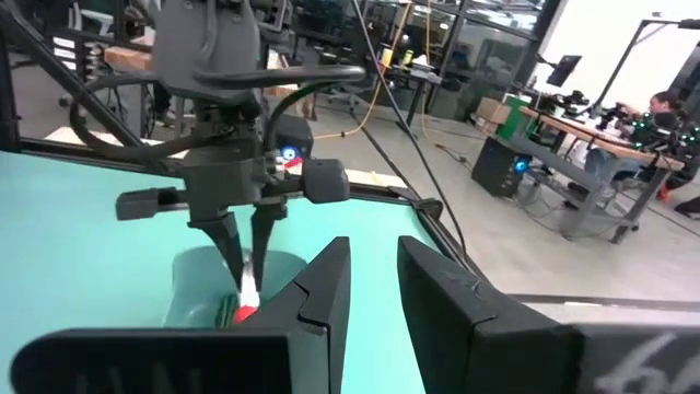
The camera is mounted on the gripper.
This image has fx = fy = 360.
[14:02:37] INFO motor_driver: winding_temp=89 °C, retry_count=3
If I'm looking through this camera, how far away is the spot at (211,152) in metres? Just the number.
0.25
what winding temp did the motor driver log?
89 °C
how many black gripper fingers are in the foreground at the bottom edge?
There are two black gripper fingers.
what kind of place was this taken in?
a robotics lab or workshop
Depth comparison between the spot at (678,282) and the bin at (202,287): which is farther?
spot at (678,282)
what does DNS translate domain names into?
IP addresses
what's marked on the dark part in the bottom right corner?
There's a white handwritten mark that looks like a 6.
